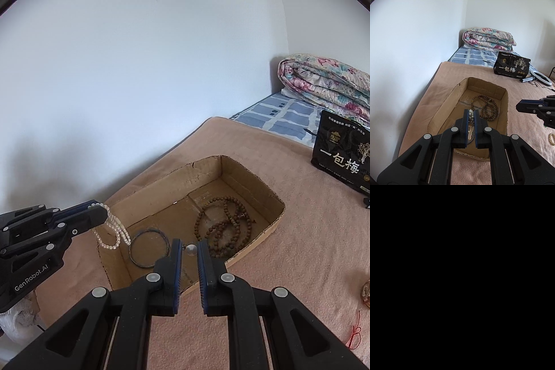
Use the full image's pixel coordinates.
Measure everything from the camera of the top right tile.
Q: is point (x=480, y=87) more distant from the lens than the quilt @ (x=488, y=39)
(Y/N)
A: N
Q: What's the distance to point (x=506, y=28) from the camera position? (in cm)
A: 113.4 centimeters
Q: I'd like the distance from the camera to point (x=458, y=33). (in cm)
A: 89.5 centimeters
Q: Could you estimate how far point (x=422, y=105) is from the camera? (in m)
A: 0.298 meters
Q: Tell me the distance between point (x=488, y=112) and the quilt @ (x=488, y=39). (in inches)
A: 40.9 inches
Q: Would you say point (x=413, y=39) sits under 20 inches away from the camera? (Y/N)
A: Y
